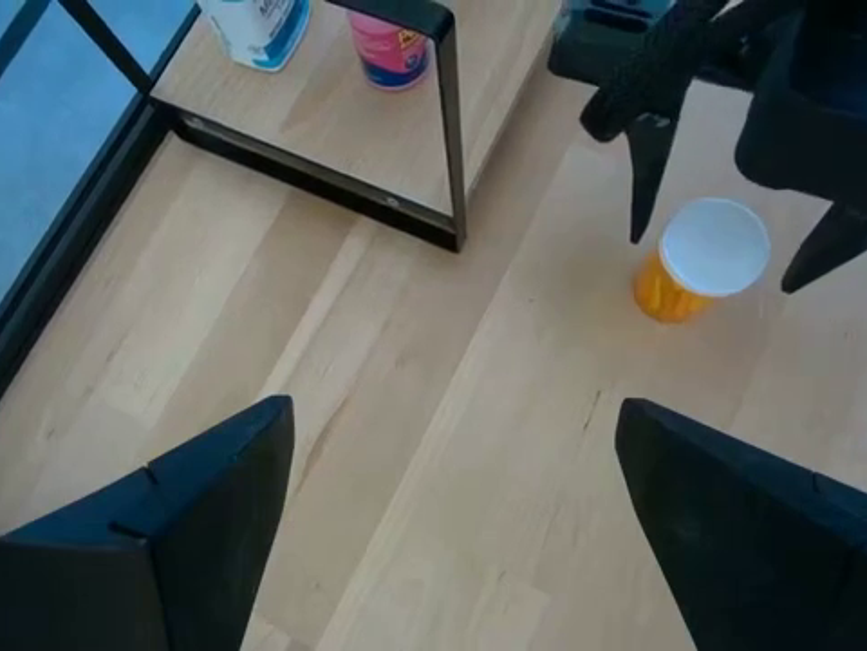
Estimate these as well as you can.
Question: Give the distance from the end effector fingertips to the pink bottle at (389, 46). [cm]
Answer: The fingertips are 23.1 centimeters from the pink bottle at (389, 46).

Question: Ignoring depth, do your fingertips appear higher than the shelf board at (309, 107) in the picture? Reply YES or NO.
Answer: NO.

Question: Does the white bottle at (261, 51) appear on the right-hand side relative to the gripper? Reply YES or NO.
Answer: NO

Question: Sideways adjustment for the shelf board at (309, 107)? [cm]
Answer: Around 6.1 centimeters left.

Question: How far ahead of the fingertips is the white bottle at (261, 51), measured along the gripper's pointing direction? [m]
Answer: Approx. 0.252 meters.

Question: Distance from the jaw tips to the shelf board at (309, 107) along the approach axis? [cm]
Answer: Around 25.1 centimeters to go.

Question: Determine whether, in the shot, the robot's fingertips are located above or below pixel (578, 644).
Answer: In the shot, the robot's fingertips are above pixel (578, 644).

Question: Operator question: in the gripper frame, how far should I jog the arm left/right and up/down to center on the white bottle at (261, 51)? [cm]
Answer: In gripper coordinates, pointing the fingers straight at the white bottle at (261, 51) calls for a shift of 8.7 centimeters left and 9.0 centimeters up.

